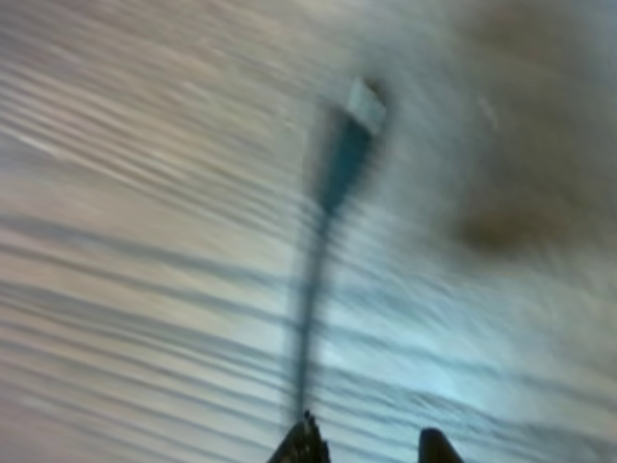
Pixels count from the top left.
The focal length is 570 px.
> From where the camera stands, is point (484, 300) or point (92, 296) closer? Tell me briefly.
Point (484, 300), I think.
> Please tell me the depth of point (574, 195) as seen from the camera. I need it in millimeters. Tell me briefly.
Estimated at 111 mm.
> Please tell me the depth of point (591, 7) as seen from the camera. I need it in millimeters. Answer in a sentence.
It's 100 mm away.
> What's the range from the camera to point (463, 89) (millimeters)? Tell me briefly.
113 mm from the camera.
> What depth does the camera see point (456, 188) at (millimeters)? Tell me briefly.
119 mm.
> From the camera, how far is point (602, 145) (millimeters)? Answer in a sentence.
The depth is 106 mm.
